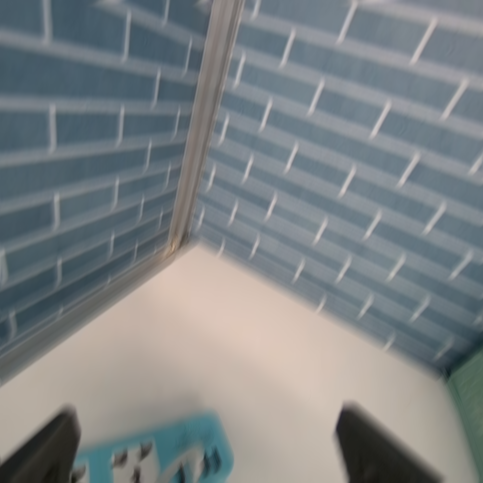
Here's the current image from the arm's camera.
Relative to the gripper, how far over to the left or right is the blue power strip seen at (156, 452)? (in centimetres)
left: 4 centimetres

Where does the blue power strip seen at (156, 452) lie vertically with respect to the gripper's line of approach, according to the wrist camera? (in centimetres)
down: 16 centimetres

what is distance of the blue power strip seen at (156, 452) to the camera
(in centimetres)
23 centimetres

